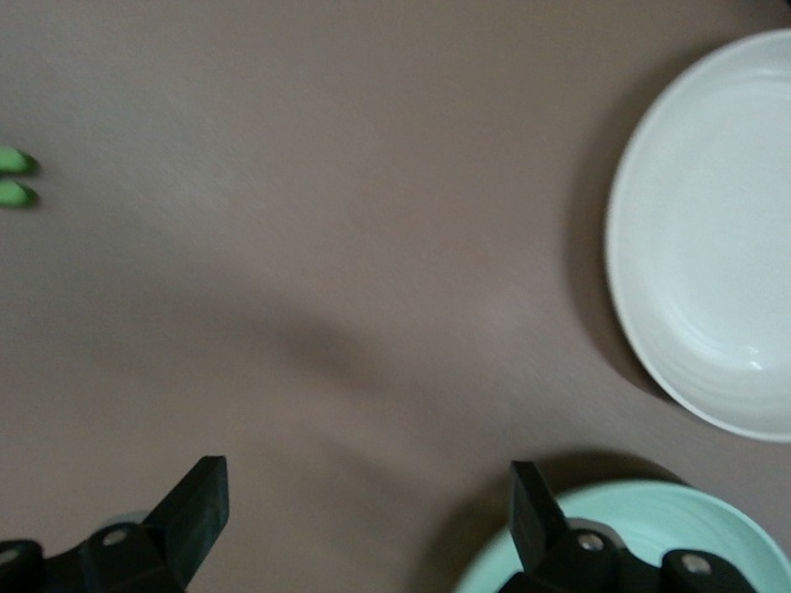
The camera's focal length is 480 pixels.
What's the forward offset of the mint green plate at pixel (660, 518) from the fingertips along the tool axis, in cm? 8 centimetres
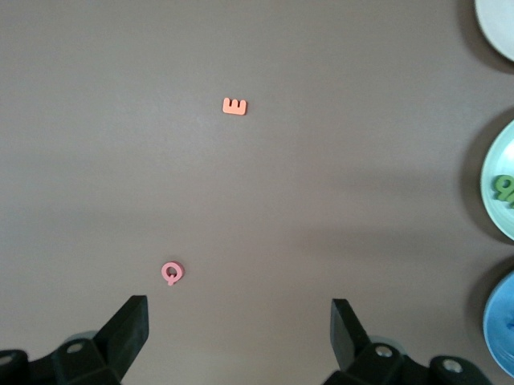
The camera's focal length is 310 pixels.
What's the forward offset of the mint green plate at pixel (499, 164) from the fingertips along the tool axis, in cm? 26 centimetres
